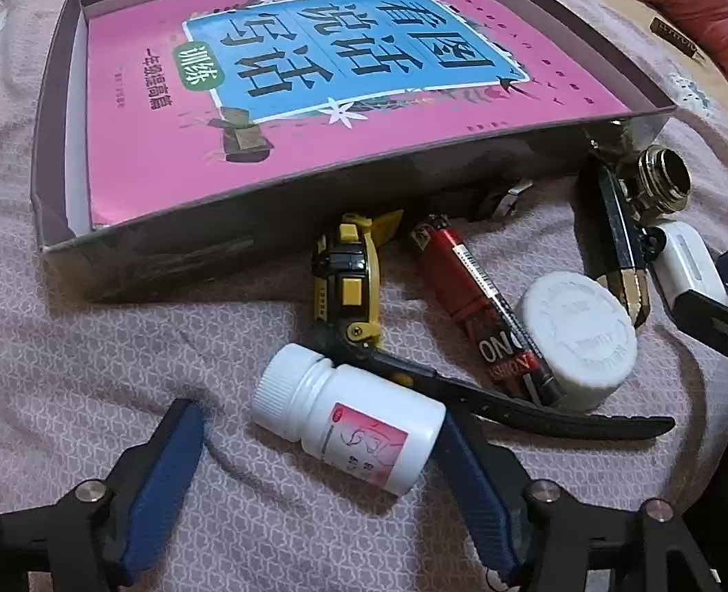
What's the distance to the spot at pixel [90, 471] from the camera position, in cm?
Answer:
9.1 cm
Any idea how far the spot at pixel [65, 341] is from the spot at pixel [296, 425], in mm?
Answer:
71 mm
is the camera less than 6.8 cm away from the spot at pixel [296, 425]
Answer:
nope
